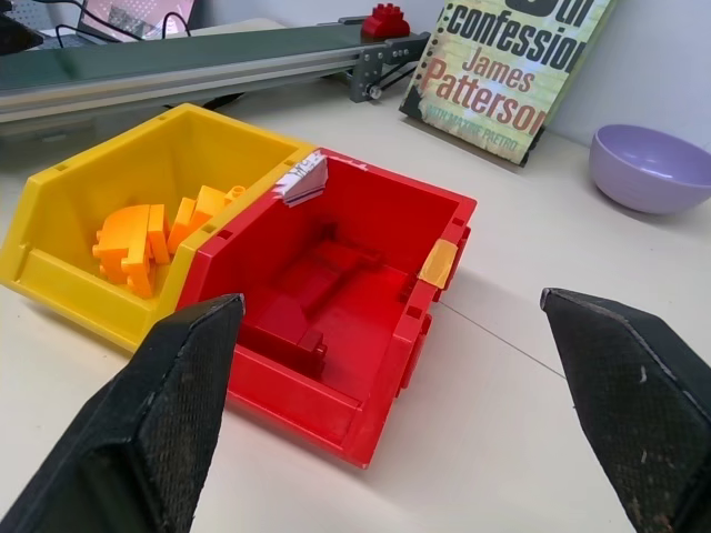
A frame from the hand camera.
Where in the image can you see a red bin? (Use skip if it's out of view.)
(x=333, y=289)
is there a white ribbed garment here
No
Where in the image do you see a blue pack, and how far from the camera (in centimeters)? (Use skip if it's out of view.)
skip
